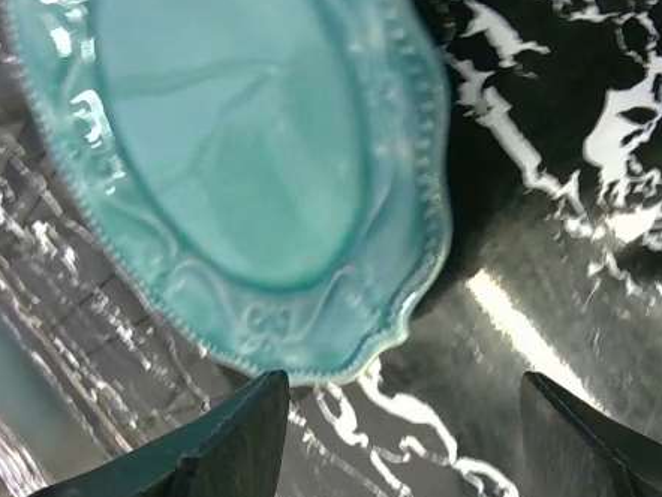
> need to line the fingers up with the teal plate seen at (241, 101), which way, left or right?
Left
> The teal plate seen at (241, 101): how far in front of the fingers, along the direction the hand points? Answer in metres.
0.102 metres
